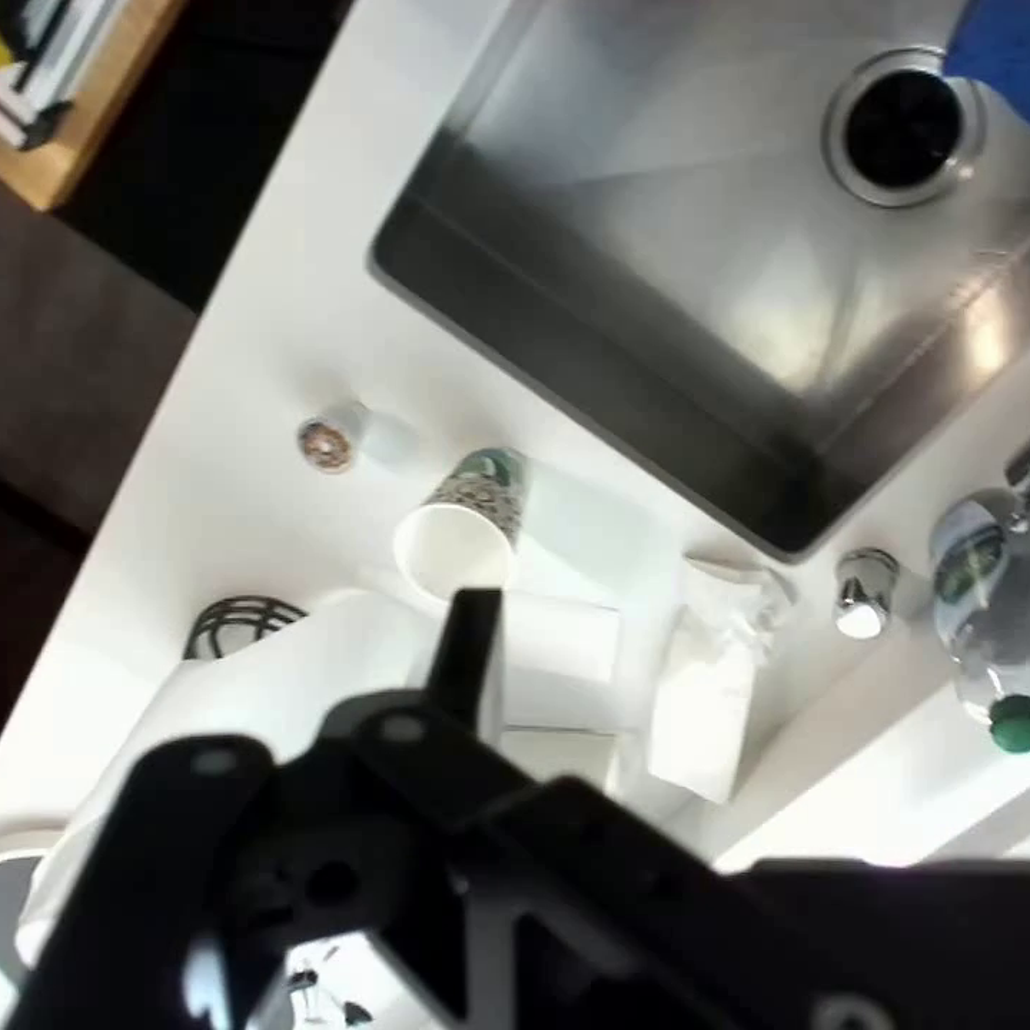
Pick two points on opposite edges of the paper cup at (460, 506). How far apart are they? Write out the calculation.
Real span ≈ 11.1 cm
Endpoints: (447, 601), (469, 453)
Span in pixels = √((469 - 447)² + (601 - 453)²) = 150 px
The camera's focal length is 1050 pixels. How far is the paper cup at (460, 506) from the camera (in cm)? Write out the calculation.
Distance from the camera = focal length · real span / span in pixels = 1050 · 11.1 / 150 = 77.7 cm
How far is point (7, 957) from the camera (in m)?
1.33
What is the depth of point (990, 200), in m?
0.83
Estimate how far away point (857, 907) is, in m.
0.09
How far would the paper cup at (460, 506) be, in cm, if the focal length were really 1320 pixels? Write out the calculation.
Distance from the camera = focal length · real span / span in pixels = 1320 · 11.1 / 150 = 97.7 cm
